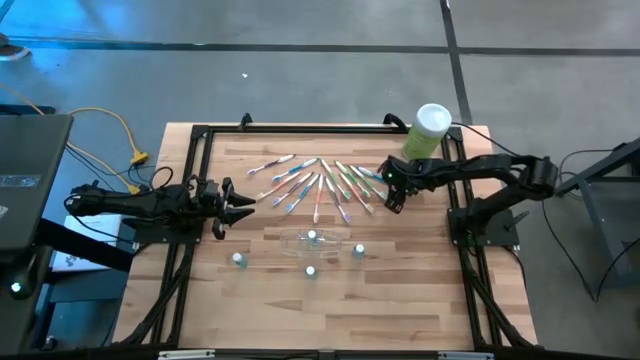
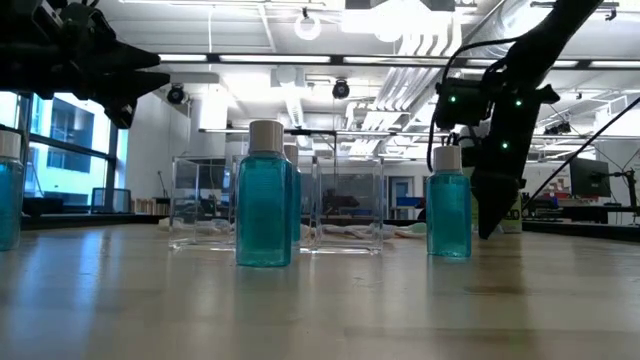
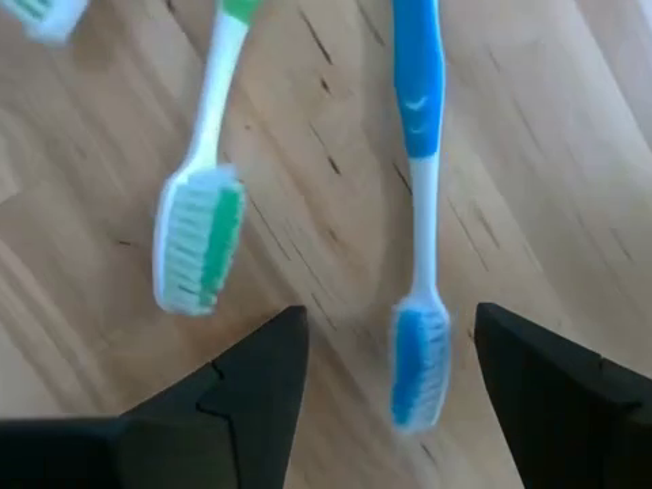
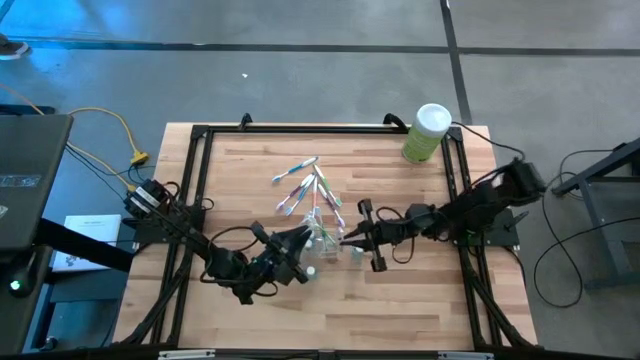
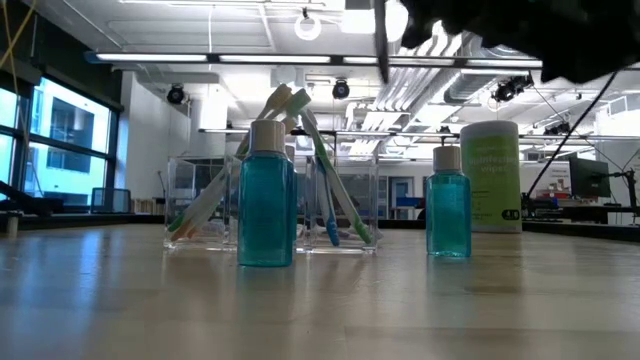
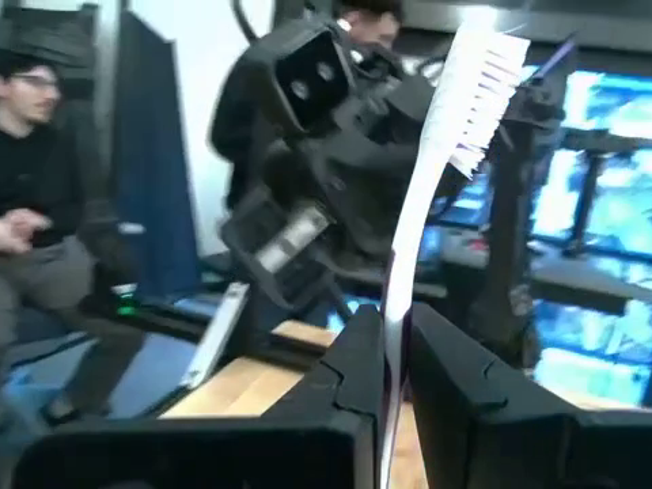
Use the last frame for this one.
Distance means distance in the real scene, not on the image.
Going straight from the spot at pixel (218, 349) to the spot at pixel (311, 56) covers 17.5 in.
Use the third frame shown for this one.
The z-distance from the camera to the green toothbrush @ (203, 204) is 3.7 in.
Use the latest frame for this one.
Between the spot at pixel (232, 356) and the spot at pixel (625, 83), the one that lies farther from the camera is the spot at pixel (625, 83).
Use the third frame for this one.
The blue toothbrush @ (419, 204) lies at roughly 4.0 in from the camera.
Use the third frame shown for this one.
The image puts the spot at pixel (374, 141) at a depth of 4.0 in.
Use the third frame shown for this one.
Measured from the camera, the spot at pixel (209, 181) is 3.7 in away.
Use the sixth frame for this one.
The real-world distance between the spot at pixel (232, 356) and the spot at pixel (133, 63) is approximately 88.3 in.
